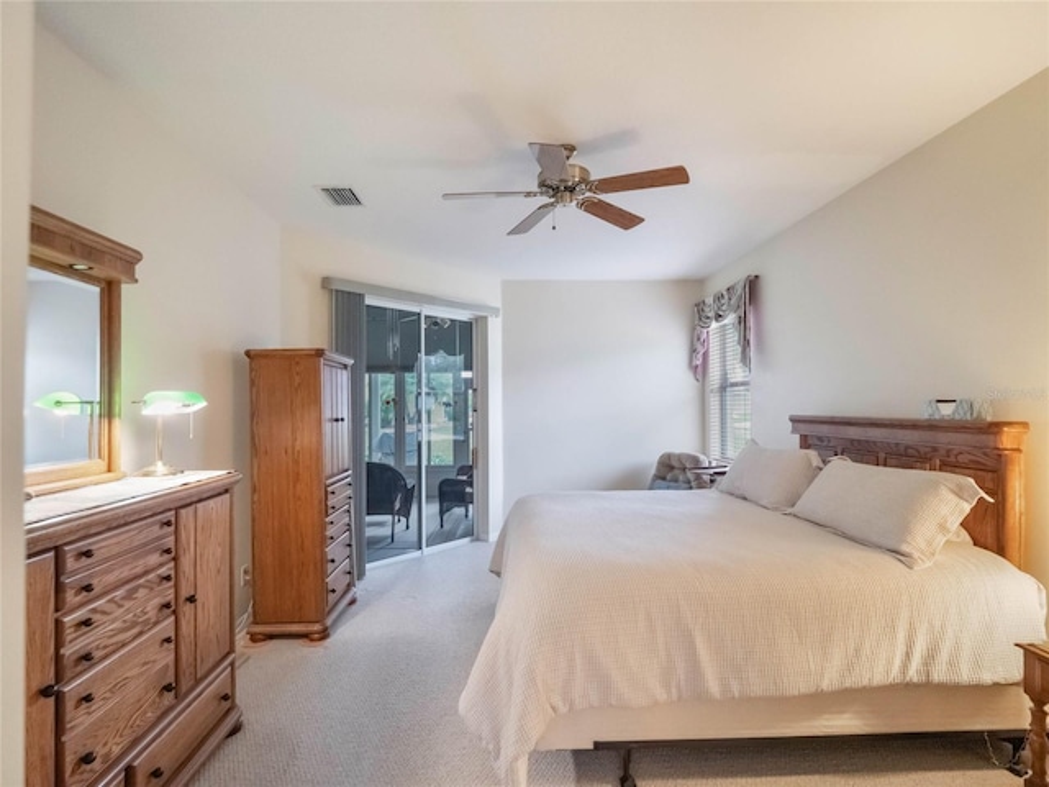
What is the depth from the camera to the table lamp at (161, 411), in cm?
203.9
